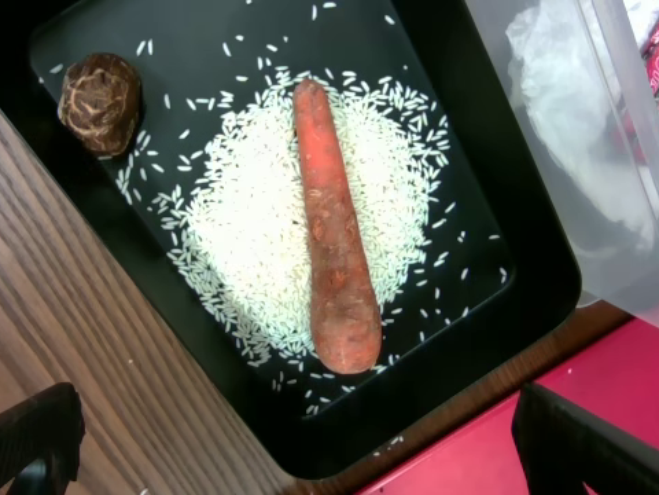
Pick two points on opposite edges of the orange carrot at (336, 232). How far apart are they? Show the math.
Real size ≈ 13.9 cm
Edges: (322, 87), (350, 372)
Size in pixels = √((350 - 322)² + (372 - 87)²) = 286 px
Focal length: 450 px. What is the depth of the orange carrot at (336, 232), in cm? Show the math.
Distance from the camera = focal length × real size / size in pixels = 450 × 13.9 / 286 = 21.9 cm
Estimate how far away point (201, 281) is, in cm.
23.7
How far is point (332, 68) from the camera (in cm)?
22.4
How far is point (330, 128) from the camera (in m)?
0.211
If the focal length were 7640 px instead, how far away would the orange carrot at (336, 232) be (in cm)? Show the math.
Distance from the camera = focal length × real size / size in pixels = 7640 × 13.9 / 286 = 371.3 cm
